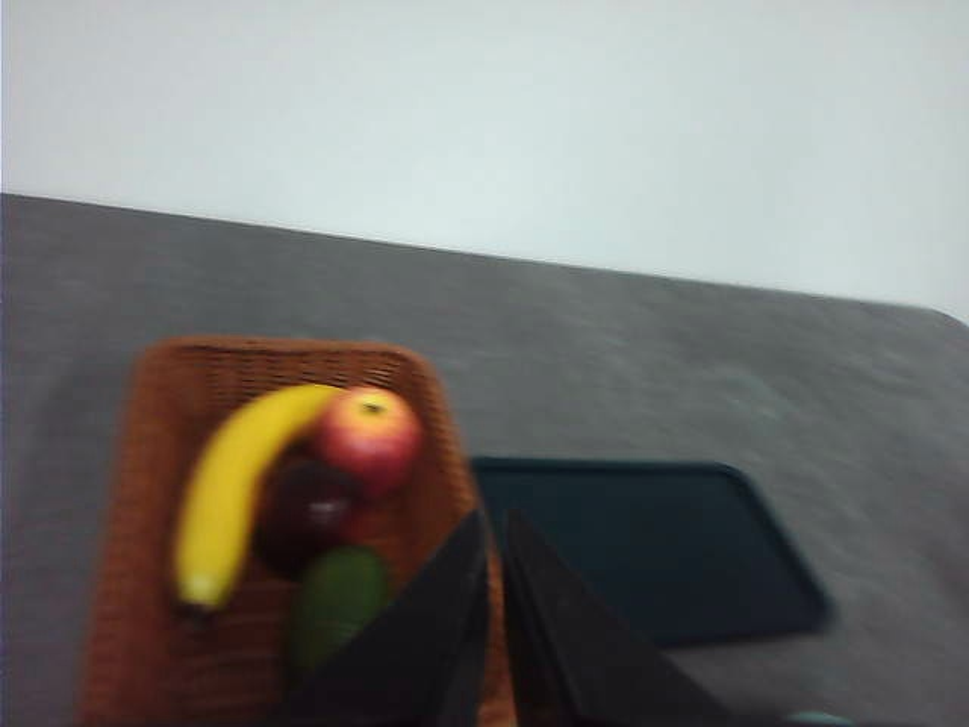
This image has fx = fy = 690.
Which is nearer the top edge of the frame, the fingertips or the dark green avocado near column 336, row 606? The fingertips are closer to the top edge than the dark green avocado near column 336, row 606.
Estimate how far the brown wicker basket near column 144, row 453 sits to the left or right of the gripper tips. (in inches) 7.7 in to the left, approximately.
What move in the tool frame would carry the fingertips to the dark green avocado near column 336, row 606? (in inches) Shift 3.1 in to the left, 6.3 in down and 6.8 in forward.
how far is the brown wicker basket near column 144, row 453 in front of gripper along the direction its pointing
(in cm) About 23.8 cm along the axis.
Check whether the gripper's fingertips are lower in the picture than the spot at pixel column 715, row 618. Nope.
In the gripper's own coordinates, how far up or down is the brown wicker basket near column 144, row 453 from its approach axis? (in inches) The gripper should go 4.3 in down.
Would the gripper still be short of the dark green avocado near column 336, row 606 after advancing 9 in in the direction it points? nope
